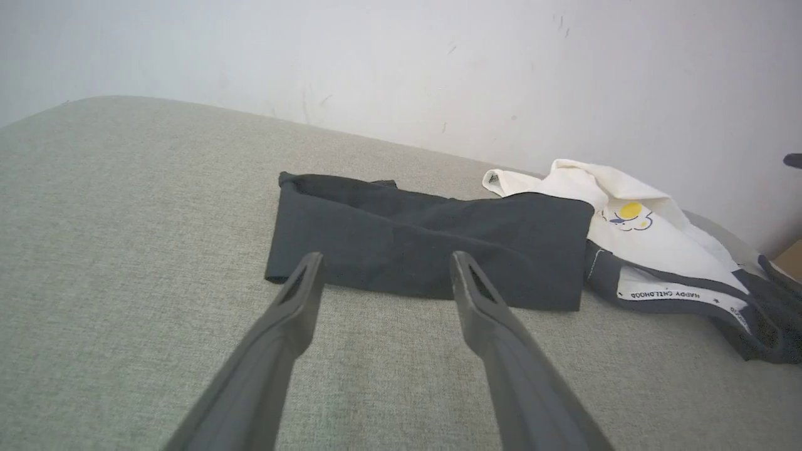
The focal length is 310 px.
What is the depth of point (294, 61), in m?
0.511
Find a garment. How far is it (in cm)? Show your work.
Pixel: (385, 230)
Endpoints: (276, 224), (583, 256)
Size in the image = sqrt((583 - 276)^2 + (256 - 224)^2) = 309 px
Actual size ≈ 22.5 cm
Distance from the camera = focal length * actual size / size in the image = 310 * 22.5 / 309 = 22.6 cm
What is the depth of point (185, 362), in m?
0.149
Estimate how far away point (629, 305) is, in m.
0.241
